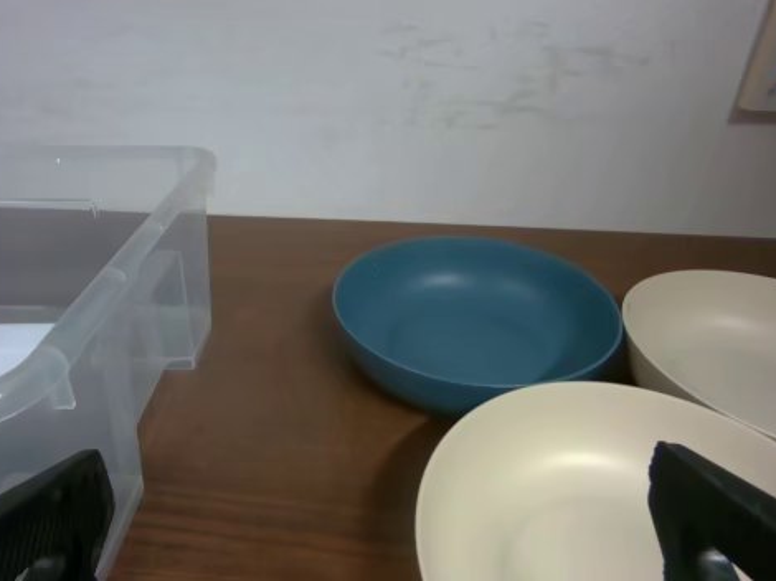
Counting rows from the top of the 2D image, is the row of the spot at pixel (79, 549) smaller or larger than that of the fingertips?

larger

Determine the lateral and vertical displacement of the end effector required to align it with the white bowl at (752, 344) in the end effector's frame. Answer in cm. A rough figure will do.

right by 30 centimetres, down by 14 centimetres

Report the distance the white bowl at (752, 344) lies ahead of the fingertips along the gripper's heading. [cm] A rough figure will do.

about 29 centimetres

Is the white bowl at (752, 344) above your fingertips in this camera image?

yes

